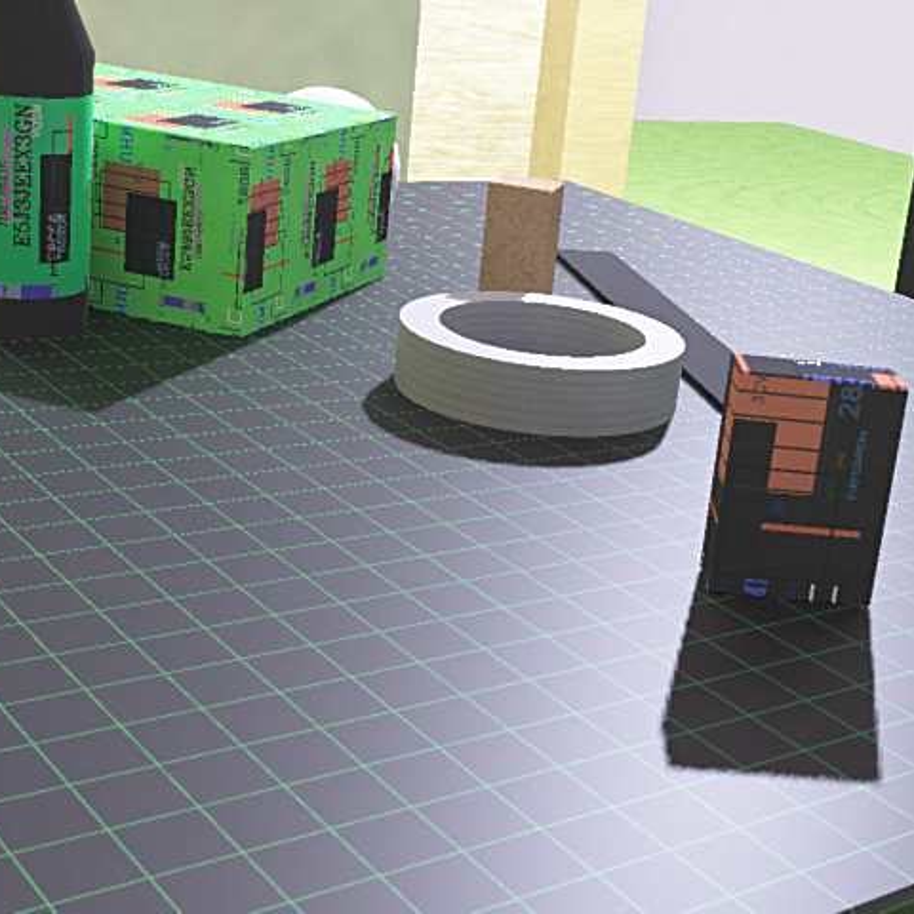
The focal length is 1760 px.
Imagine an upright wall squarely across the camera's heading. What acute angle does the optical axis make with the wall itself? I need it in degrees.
Roughly 71 deg.
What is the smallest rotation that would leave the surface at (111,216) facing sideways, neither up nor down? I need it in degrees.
Roughly 0 deg.
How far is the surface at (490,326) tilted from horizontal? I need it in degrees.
Roughly 90 deg.
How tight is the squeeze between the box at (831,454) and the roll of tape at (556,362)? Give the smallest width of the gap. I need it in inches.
Roughly 4.5 in.
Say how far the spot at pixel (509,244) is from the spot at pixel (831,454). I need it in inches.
Roughly 10.6 in.
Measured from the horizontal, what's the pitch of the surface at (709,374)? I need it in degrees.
Roughly 1 deg.
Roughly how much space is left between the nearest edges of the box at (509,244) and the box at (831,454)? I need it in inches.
Roughly 9.3 in.
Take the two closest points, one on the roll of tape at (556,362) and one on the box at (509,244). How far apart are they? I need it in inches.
Roughly 0.9 in.
